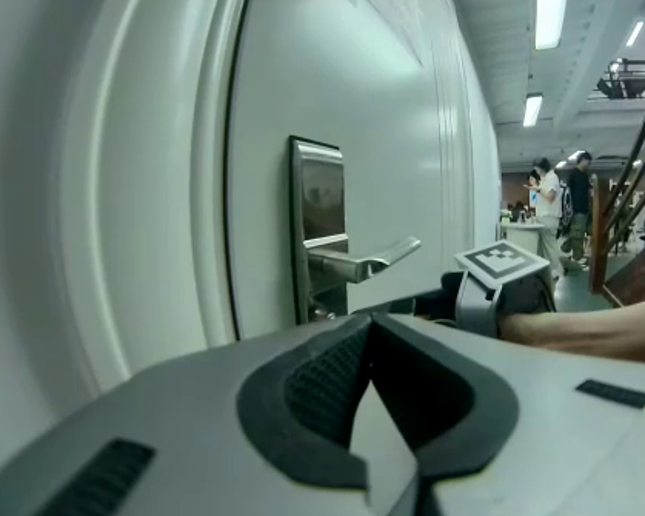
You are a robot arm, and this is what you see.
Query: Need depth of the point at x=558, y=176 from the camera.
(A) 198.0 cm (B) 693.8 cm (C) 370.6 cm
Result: (A)
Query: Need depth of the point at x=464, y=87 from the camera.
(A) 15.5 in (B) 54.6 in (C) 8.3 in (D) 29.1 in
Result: (D)
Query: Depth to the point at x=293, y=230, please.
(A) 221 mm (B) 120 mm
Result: (A)
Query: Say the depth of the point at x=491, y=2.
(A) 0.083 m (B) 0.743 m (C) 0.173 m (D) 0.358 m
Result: (B)
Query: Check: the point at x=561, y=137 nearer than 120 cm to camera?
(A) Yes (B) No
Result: (B)
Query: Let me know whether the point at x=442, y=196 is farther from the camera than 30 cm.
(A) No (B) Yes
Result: (B)
